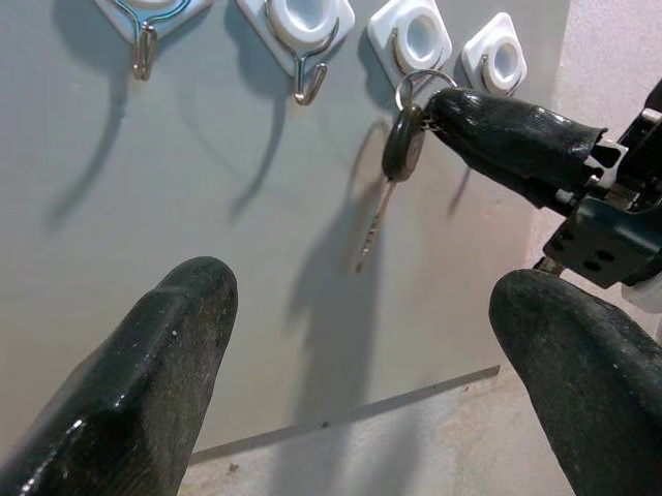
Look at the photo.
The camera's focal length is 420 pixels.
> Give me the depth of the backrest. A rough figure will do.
The camera can't see the backrest from here.
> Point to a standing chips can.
I can't tell, because I don't see any standing chips can.
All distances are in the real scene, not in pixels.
> What is the Euclidean distance between the point at (613, 411) and the point at (186, 444)? A rough figure will do.
approximately 0.07 metres
> Between the point at (639, 330) and the point at (349, 442), what's closest to the camera?
the point at (639, 330)
